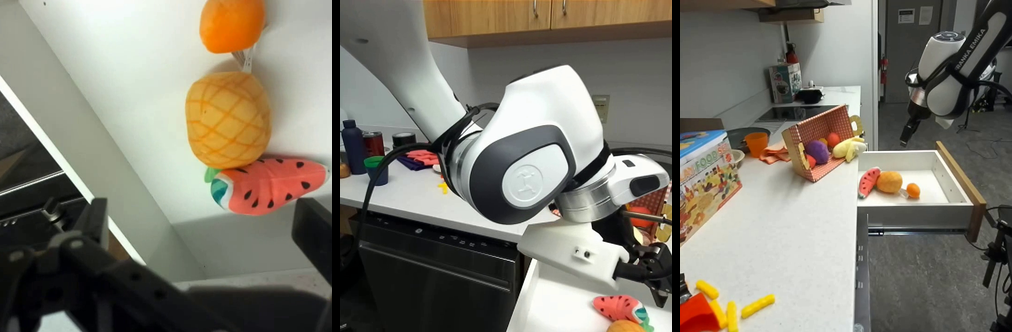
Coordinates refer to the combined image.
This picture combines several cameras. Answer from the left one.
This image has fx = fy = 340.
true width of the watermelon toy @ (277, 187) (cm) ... 5.5
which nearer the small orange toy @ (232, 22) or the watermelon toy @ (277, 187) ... small orange toy
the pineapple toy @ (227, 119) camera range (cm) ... 29.2
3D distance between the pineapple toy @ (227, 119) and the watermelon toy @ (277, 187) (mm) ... 106
